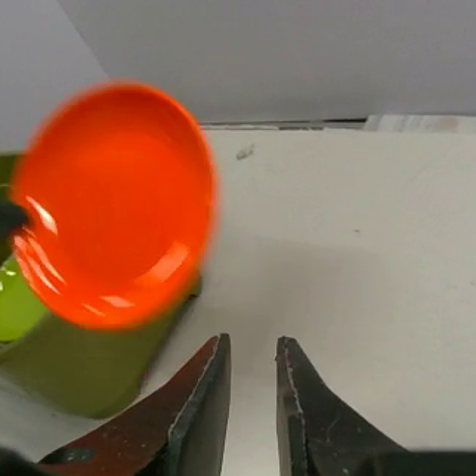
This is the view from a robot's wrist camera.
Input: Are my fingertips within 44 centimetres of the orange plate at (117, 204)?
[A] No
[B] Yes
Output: B
